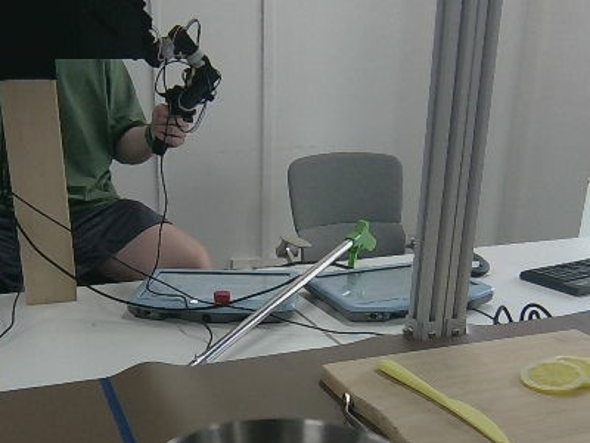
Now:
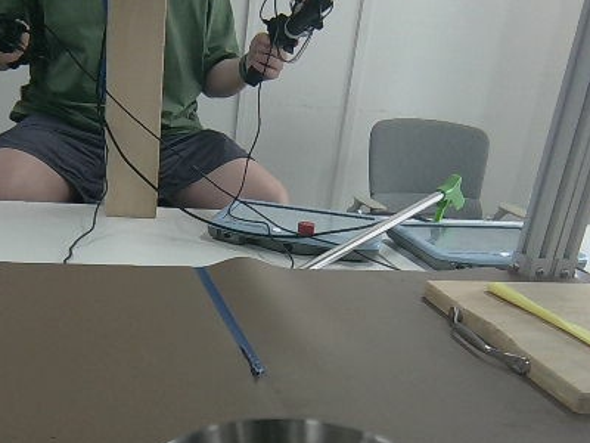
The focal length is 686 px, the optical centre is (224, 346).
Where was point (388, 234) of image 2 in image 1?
[304, 288]
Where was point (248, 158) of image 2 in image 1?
[163, 224]
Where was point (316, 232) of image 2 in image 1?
[232, 300]
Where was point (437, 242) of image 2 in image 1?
[351, 292]
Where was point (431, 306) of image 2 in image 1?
[328, 391]
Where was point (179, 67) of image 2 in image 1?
[86, 142]
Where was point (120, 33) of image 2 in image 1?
[15, 131]
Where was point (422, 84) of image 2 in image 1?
[332, 117]
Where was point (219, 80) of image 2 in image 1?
[128, 149]
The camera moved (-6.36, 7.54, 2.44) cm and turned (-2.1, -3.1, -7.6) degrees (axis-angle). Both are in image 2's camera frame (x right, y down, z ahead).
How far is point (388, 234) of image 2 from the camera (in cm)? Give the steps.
Same point in image 1: (304, 288)
Lens distortion: small
Corrected for the turn = (304, 288) rotated by (2.1, 3.1, 7.6) degrees = (351, 276)
Parallax in y = 276 − 234 = 42 px
Pixels from centre = 276 − 346 = -70 px
Depth = (focal length × move down − pixels from centre × move ahead) / parallax = (686 × 7.54 − (-70) × 2.44) / 42 = (5172.44 − (-170.8)) / 42 = 5343.24 / 42 = 127.2 cm
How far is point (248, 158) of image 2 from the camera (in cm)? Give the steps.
Same point in image 1: (163, 224)
Lens distortion: small
Corrected for the turn = (163, 224) rotated by (2.1, 3.1, 7.6) degrees = (218, 194)
Parallax in y = 194 − 158 = 36 px
Pixels from centre = 194 − 346 = -152 px
Depth = (focal length × move down − pixels from centre × move ahead) / parallax = (686 × 7.54 − (-152) × 2.44) / 36 = (5172.44 − (-370.88)) / 36 = 5543.32 / 36 = 154.0 cm
